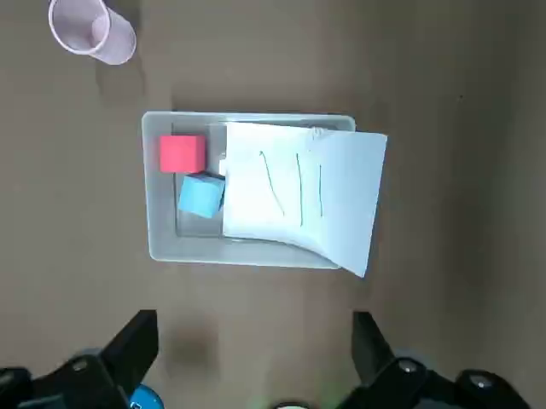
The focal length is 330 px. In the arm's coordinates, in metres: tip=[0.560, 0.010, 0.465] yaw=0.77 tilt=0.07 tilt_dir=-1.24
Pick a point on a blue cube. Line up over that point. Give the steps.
Blue cube: at (200, 195)
Where the gripper would land: (282, 188)
Gap right in the image ≈ -0.136 m
Gap up in the image ≈ -0.004 m
Image right, in the arm's axes = (cos(yaw), sin(yaw)) = (cos(0.77), sin(0.77)) = (0.718, 0.696)
Image up, in the arm's axes = (-sin(yaw), cos(yaw)) = (-0.696, 0.718)
Move = gap right * image right + gap up * image up = -0.136 * (0.718, 0.696) + (-0.004) * (-0.696, 0.718) = (-0.095, -0.098) m
Target = tip + move = (0.560, 0.010) + (-0.095, -0.098) = (0.465, -0.088) m
Length of the move = sqrt((-0.095)^2 + (-0.098)^2) = 0.136 m
Already lined up (within 0.02 m)? 0.136 >= 0.02, so no
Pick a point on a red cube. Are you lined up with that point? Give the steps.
Red cube: at (182, 153)
Where the gripper would land: (282, 188)
Gap right in the image ≈ -0.162 m
Gap up in the image ≈ 0.066 m
Image right, in the arm's axes = (cos(yaw), sin(yaw)) = (cos(0.77), sin(0.77)) = (0.718, 0.696)
Image up, in the arm's axes = (-sin(yaw), cos(yaw)) = (-0.696, 0.718)
Move = gap right * image right + gap up * image up = -0.162 * (0.718, 0.696) + 0.066 * (-0.696, 0.718) = (-0.162, -0.065) m
Target = tip + move = (0.560, 0.010) + (-0.162, -0.065) = (0.398, -0.055) m
Length of the move = sqrt((-0.162)^2 + (-0.065)^2) = 0.175 m
Lined up (within 0.02 m)? 0.175 >= 0.02, so no
